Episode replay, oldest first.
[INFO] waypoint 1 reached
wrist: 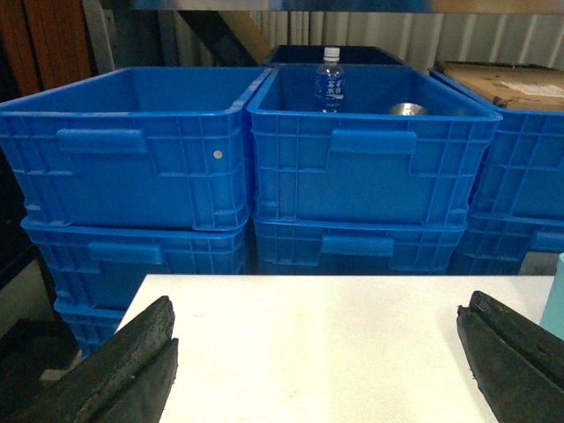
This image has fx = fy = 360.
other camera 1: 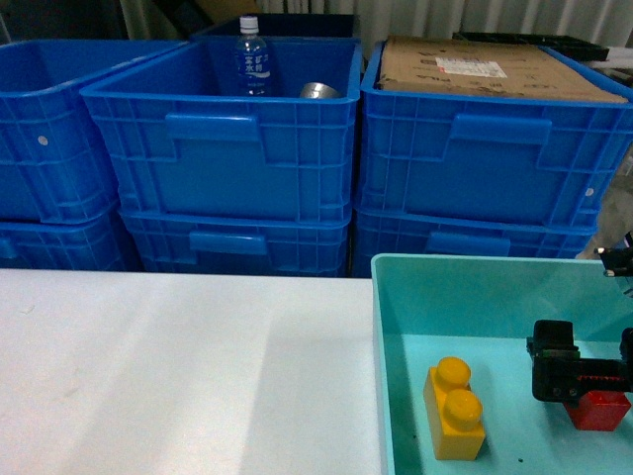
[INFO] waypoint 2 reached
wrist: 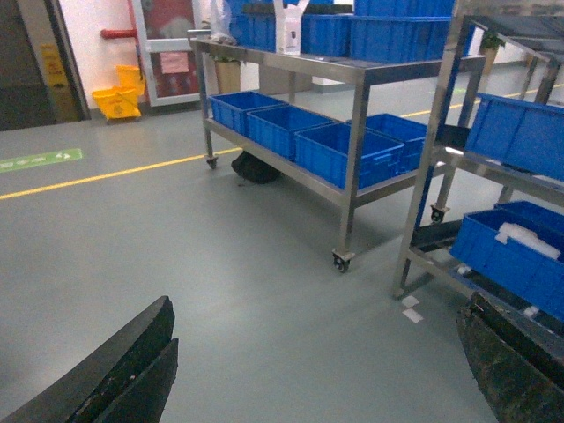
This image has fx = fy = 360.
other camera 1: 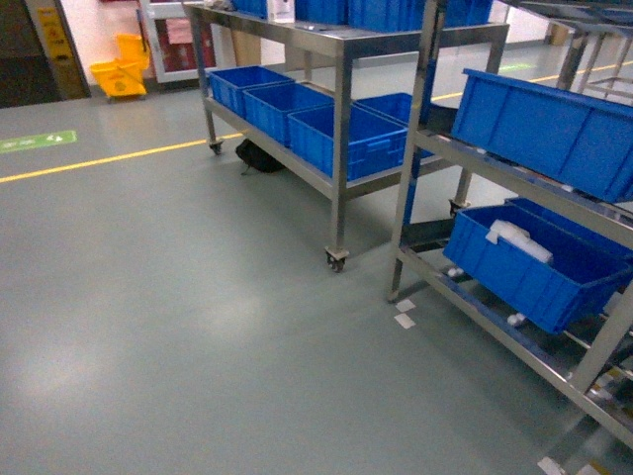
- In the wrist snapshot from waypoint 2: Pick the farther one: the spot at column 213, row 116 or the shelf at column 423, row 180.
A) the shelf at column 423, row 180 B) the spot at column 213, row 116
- B)
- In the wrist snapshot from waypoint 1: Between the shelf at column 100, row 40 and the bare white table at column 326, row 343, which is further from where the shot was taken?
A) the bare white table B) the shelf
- B)
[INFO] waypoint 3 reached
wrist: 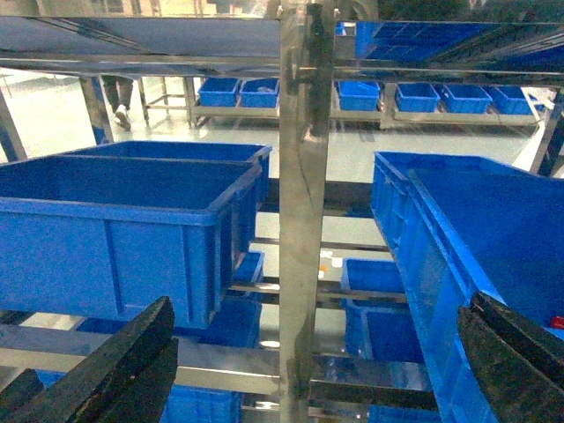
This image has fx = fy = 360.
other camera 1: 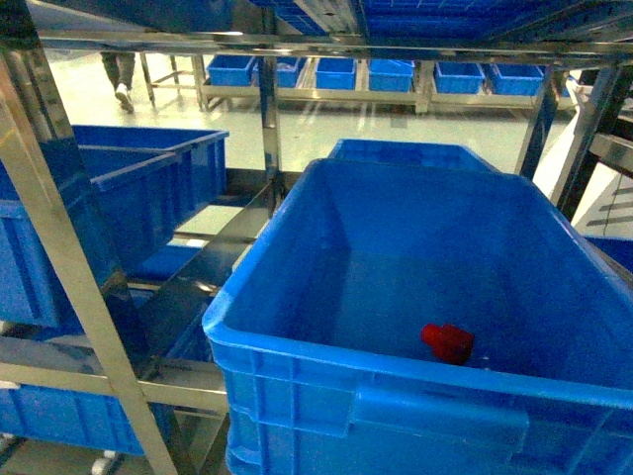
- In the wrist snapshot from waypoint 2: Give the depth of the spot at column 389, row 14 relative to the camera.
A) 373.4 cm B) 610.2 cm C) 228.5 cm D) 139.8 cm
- D)
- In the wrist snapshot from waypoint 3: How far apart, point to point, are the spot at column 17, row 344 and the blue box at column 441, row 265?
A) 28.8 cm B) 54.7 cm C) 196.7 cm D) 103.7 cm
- B)
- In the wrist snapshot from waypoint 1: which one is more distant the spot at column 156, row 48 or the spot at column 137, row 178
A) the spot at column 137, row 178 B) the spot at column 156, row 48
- B)
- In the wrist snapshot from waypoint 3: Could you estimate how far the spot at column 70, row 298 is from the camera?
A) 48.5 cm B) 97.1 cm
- A)
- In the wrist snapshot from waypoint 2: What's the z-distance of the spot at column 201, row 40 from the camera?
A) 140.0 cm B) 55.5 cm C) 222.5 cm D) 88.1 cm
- C)
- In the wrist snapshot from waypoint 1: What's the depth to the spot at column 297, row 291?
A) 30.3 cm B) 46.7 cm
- B)
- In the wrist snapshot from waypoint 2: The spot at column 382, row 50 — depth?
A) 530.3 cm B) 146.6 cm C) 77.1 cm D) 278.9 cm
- B)
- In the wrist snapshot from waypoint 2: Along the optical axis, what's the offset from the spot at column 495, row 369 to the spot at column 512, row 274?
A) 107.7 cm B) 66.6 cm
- A)
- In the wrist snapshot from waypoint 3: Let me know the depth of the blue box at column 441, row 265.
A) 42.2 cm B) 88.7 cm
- A)
